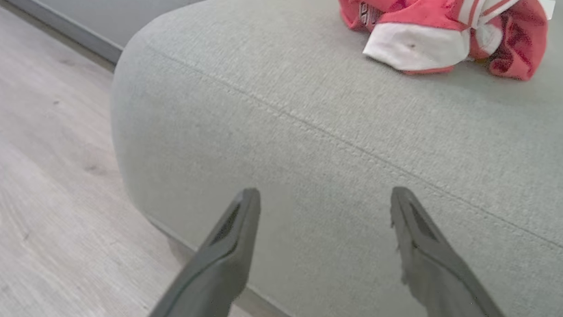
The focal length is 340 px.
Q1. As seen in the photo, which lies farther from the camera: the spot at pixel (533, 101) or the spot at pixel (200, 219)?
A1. the spot at pixel (200, 219)

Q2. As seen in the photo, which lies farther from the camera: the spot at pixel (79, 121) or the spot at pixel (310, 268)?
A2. the spot at pixel (79, 121)

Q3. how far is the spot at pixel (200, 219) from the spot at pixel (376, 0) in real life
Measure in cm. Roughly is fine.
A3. 28 cm

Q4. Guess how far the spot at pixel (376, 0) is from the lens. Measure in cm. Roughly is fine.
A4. 28 cm

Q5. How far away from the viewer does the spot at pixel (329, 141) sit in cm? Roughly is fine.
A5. 26 cm

